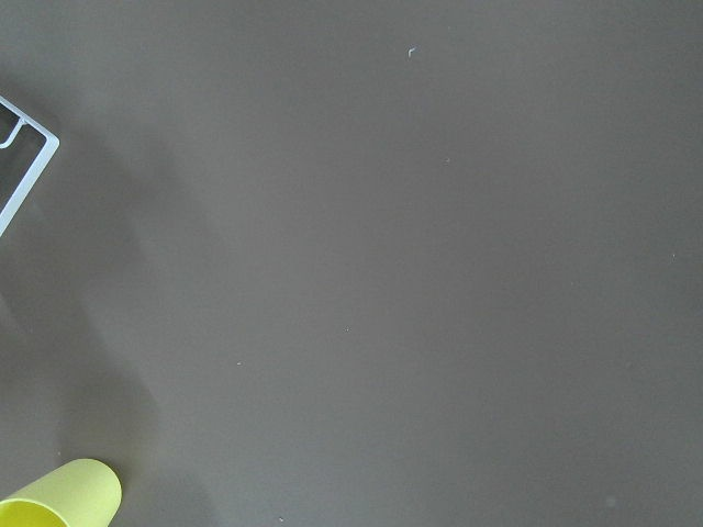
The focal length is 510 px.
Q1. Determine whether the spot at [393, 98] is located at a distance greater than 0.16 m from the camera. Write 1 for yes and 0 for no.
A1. 1

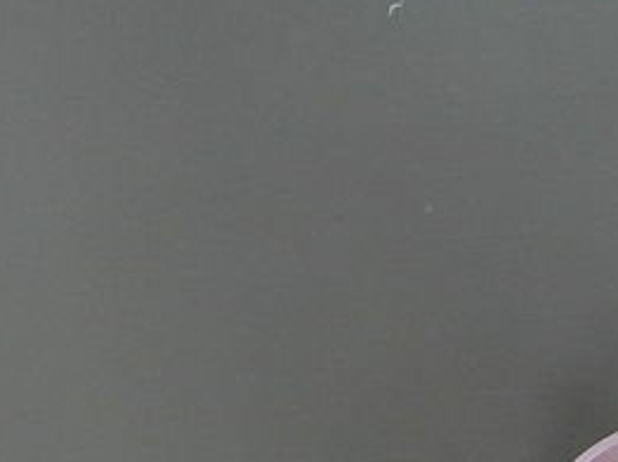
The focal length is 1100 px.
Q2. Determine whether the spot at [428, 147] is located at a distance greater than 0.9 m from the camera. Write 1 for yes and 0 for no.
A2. 0

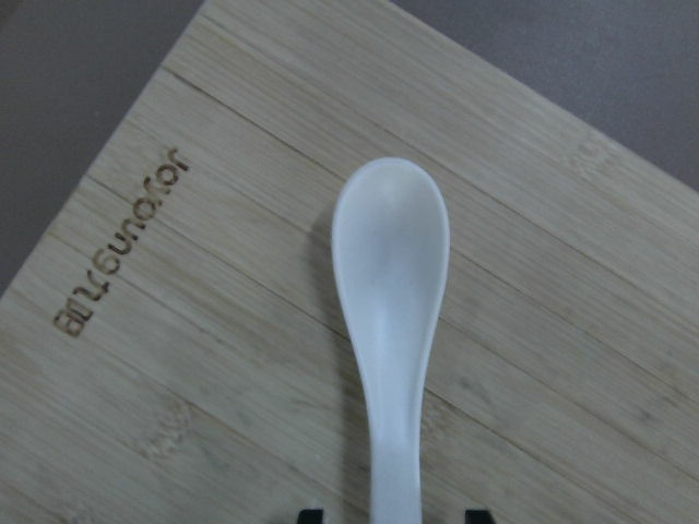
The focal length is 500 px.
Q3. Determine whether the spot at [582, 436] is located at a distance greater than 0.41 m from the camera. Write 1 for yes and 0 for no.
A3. 0

